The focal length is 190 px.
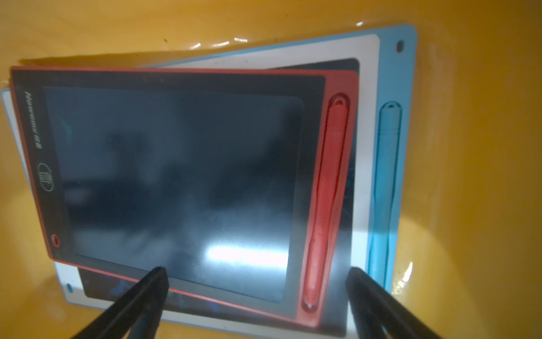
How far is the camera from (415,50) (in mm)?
95

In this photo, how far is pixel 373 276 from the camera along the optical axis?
0.114 metres

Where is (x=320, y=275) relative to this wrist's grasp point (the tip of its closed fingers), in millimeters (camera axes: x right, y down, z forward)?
(35, 7, 16)

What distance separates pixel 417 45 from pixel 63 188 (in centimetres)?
23.3

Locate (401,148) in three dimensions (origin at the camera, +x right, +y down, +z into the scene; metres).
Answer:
(0.075, -0.011, 0.100)

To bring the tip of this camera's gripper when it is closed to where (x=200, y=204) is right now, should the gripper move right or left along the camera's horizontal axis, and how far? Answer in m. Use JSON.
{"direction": "left", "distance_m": 0.038}

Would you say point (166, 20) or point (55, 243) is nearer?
point (166, 20)

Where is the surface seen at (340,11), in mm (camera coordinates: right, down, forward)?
(41, -75, 97)

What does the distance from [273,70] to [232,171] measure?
0.056 m

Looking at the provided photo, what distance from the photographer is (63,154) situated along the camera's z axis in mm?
129

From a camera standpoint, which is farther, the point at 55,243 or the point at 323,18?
the point at 55,243

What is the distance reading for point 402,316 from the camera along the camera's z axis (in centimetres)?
6.3

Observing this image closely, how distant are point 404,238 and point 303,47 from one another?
0.118 meters

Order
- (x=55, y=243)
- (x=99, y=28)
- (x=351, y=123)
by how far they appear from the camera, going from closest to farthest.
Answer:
(x=351, y=123), (x=99, y=28), (x=55, y=243)

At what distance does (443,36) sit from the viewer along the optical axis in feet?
0.300

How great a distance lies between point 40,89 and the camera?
12.2 cm

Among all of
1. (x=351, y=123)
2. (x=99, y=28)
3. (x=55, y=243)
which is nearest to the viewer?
(x=351, y=123)

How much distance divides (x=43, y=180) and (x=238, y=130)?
15.0 cm

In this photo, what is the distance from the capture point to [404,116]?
0.098 metres

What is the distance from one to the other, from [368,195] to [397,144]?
29mm

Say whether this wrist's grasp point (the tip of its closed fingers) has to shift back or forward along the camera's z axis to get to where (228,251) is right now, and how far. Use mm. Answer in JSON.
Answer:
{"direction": "forward", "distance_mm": 25}

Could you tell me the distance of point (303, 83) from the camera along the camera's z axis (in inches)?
3.79

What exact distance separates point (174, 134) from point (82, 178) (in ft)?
0.253

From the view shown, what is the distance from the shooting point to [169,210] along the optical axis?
0.123 m

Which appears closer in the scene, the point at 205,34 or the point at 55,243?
the point at 205,34

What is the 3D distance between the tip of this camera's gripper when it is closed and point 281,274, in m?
0.026

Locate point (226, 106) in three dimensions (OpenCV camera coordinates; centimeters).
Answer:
(-1.9, -3.2, 10.5)
